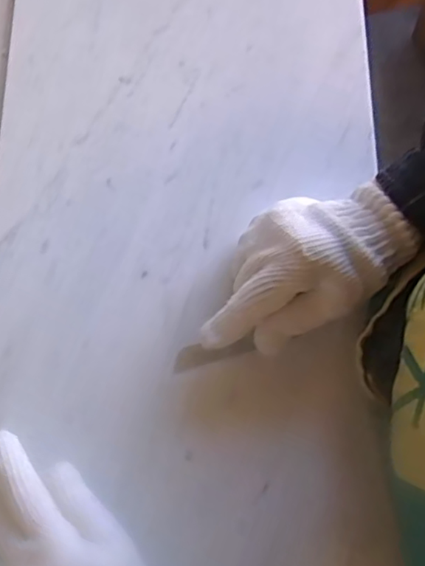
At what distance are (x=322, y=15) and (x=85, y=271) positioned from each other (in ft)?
1.01

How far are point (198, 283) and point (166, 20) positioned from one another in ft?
0.79

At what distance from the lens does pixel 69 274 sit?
0.42m

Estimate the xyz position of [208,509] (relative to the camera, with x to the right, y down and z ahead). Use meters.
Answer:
(-0.004, 0.153, 0.383)

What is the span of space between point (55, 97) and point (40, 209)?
102mm

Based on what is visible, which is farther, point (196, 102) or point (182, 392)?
point (196, 102)

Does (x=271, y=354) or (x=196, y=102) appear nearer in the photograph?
(x=271, y=354)

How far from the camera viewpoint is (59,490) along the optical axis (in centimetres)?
35.6

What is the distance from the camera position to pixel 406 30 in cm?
140.5

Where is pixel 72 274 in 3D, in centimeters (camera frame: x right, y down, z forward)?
(-10.7, -0.5, 42.5)

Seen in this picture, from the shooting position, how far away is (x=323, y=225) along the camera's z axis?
1.261 ft

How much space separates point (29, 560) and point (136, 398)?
0.13 m

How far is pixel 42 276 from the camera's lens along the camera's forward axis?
1.379 feet

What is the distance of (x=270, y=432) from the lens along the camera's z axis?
1.327 ft

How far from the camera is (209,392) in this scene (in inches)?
16.28

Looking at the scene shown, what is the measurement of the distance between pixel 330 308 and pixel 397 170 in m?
0.10

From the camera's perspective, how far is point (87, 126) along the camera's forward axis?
0.48 metres

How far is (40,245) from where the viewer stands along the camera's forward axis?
42.9cm

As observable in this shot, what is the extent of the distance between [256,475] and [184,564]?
75mm

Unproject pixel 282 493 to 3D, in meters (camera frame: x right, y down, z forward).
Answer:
(0.045, 0.143, 0.391)
